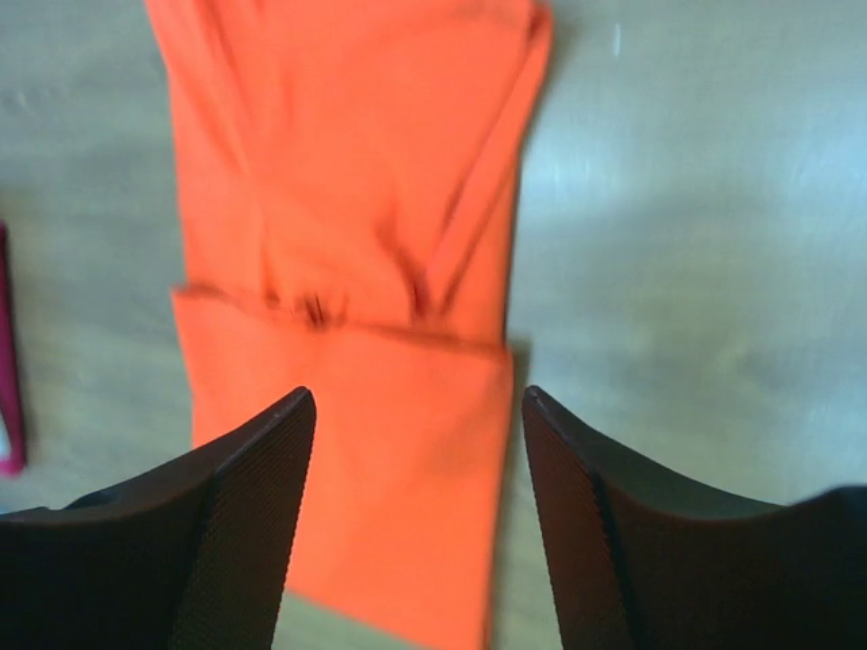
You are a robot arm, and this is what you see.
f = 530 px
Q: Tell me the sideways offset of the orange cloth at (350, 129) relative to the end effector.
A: left: 35 millimetres
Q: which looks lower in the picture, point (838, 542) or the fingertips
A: point (838, 542)
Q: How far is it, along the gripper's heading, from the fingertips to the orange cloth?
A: 159 millimetres
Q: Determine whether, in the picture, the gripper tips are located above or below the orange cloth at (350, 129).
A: below
